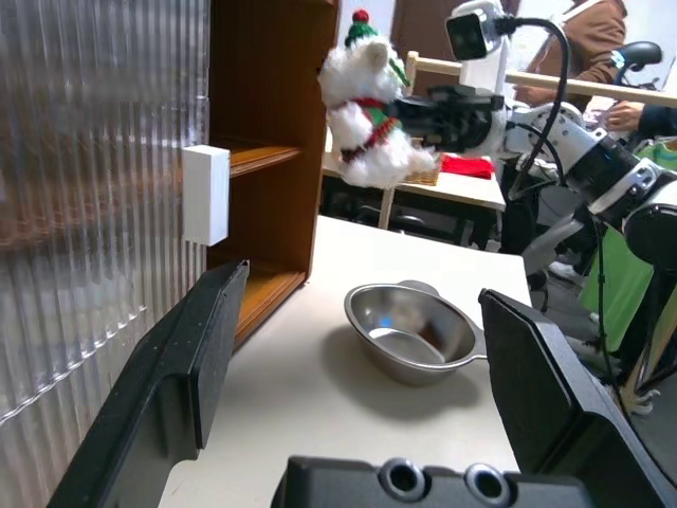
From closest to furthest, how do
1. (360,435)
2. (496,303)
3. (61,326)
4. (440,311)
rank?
(496,303), (61,326), (360,435), (440,311)

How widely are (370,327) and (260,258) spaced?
171mm

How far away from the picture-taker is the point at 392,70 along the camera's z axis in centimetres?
32.5

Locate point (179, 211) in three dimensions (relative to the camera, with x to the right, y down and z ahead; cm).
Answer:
(-9.4, -2.6, 24.7)

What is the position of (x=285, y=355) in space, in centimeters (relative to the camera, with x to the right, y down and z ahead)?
(-5.1, 9.6, 40.3)

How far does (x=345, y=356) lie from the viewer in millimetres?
412

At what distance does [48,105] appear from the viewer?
15.5 cm

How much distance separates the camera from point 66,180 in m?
0.171

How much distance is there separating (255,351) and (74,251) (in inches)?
9.54

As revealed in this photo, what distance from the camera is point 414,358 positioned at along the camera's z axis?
0.416 m

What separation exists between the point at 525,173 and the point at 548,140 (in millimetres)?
43

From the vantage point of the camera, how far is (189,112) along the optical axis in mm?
234

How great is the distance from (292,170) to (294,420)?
26.5 centimetres

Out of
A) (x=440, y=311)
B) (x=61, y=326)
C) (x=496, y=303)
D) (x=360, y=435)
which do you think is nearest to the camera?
(x=496, y=303)

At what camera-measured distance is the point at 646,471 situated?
60 mm

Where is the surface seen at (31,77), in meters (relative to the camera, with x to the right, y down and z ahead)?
(-0.110, -0.063, 0.147)

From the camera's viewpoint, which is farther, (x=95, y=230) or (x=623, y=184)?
(x=623, y=184)

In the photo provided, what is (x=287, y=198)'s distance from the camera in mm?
486

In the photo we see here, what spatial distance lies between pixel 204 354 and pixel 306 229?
16.97 inches

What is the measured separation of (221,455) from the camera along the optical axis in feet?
0.951

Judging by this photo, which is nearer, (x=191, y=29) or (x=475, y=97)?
(x=191, y=29)

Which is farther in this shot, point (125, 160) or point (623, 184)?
point (623, 184)

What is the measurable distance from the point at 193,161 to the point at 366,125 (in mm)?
147
